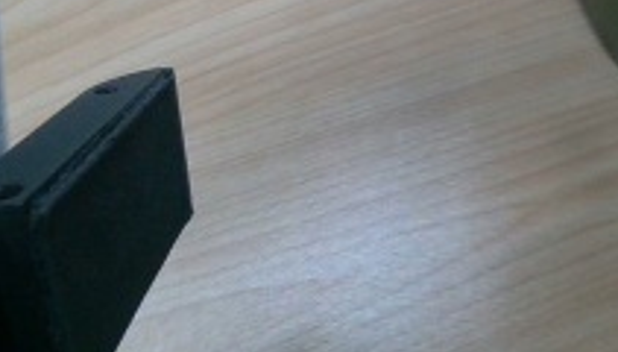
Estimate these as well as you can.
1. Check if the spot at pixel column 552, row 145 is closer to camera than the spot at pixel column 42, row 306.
nope
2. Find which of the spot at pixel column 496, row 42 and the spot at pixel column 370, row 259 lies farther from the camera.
the spot at pixel column 496, row 42
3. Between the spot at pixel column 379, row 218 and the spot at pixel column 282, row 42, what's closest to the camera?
the spot at pixel column 379, row 218
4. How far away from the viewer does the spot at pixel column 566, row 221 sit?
14.2 cm
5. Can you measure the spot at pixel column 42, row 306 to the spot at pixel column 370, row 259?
8.4 cm
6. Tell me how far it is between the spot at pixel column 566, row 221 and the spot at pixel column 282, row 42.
9.0 cm
